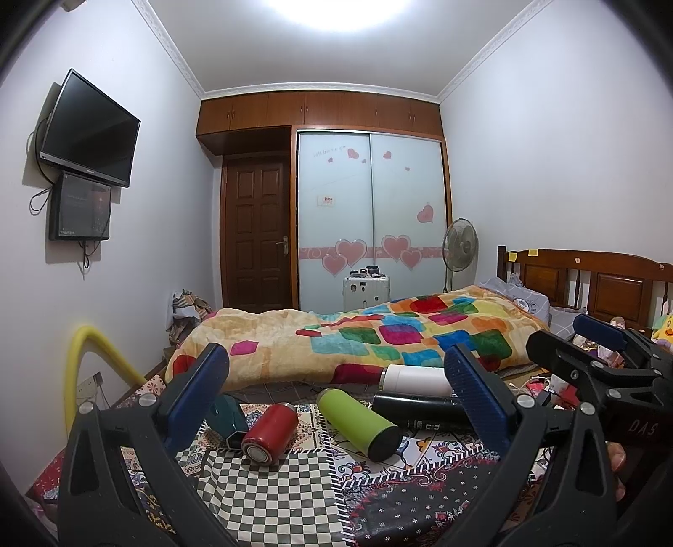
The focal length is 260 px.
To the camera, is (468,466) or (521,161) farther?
(521,161)

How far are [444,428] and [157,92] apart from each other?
2323 mm

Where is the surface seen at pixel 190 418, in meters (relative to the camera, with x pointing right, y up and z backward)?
(-0.054, -0.055, -0.073)

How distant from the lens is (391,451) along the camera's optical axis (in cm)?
30.6

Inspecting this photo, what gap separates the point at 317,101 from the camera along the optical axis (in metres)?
2.127

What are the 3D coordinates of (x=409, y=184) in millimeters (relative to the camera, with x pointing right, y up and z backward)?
(688, 825, -2310)

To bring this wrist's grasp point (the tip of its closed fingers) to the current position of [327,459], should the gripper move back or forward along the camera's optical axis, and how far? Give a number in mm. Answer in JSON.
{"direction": "forward", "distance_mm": 183}

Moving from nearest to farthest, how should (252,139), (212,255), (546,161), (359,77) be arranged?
(546,161) → (359,77) → (252,139) → (212,255)

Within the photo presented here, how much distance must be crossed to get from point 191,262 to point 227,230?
0.721 meters

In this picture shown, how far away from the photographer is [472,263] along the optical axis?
204.8 cm

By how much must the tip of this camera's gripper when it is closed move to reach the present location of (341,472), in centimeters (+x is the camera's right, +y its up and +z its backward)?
(0.6, -24.8, -15.1)

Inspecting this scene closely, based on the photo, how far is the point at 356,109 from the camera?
7.131 ft

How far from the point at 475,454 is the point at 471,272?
204.8cm

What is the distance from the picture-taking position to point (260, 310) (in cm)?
285.7

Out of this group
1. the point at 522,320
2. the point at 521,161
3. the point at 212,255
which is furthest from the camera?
the point at 212,255

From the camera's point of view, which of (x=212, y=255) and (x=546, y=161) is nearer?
(x=546, y=161)

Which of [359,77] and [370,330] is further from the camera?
[359,77]

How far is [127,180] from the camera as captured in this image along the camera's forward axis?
103.4 centimetres

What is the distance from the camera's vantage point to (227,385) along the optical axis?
0.648m

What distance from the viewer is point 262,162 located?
2725 millimetres

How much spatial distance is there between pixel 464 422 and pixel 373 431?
0.154 meters

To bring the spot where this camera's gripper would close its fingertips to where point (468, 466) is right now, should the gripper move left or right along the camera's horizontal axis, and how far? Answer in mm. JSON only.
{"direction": "right", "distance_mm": 188}

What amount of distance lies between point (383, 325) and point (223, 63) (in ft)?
7.876

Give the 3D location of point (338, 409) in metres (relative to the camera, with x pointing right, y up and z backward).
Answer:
(0.002, -0.226, -0.381)

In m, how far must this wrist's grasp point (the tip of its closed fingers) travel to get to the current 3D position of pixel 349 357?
0.634

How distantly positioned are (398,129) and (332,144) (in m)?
0.674

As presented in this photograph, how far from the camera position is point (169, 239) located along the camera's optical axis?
1732mm
